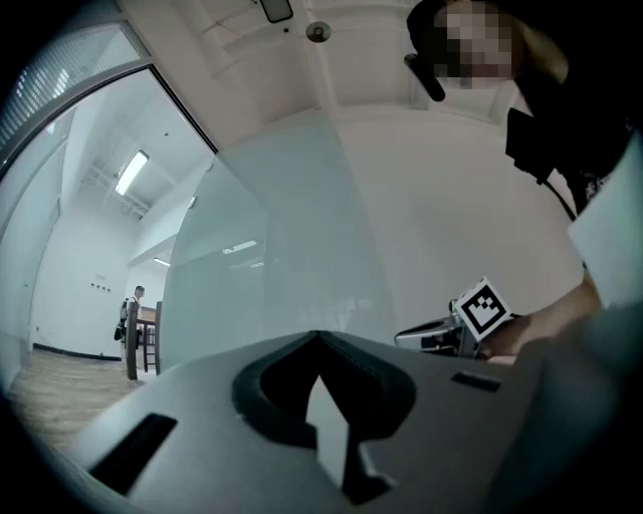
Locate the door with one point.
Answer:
(281,251)

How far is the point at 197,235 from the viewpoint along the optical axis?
640 mm

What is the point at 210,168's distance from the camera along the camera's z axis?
87.1cm

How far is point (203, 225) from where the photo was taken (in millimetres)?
659

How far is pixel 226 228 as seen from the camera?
632 mm

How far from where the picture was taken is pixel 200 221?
673 millimetres
